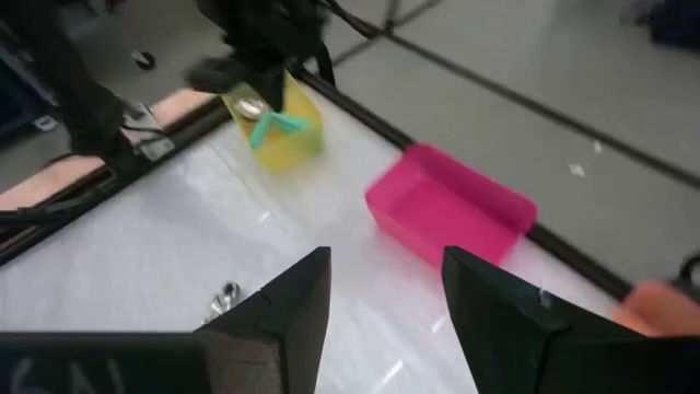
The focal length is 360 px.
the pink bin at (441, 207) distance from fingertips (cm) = 42.0
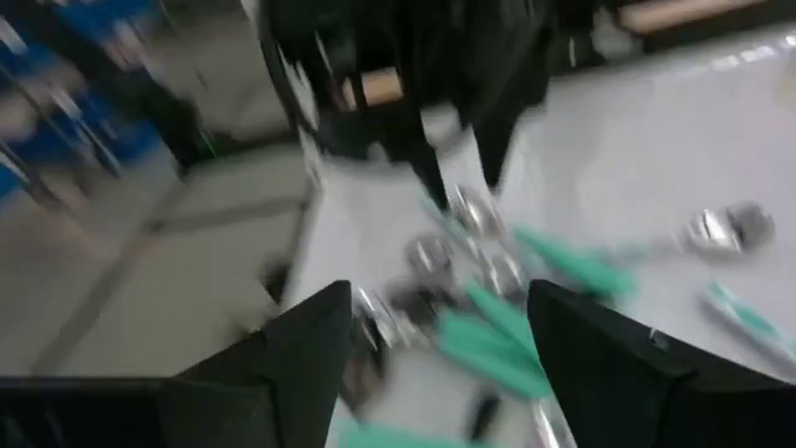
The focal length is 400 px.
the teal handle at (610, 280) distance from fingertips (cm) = 22.0
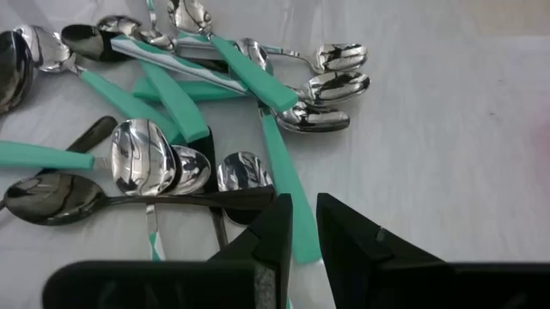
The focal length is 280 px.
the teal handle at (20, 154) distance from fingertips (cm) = 20.7
